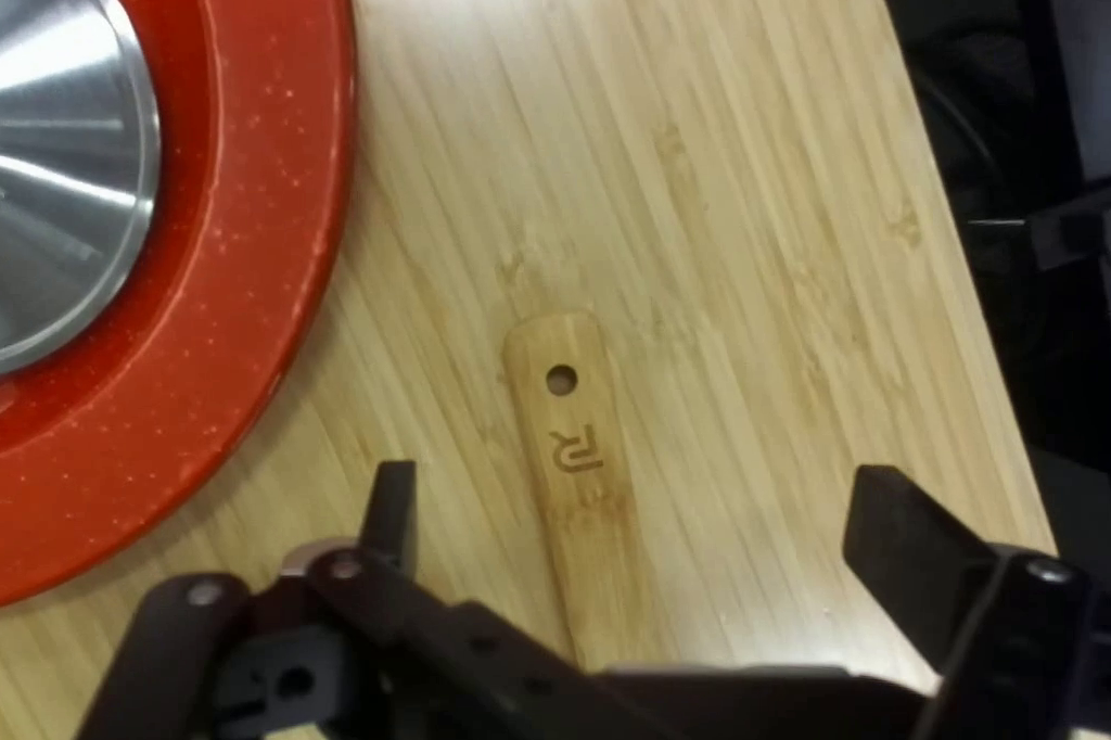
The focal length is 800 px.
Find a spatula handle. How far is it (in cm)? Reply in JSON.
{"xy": [584, 488], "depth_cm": 20.8}
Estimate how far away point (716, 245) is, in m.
0.21
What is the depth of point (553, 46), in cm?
19.8
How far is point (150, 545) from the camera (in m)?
0.22
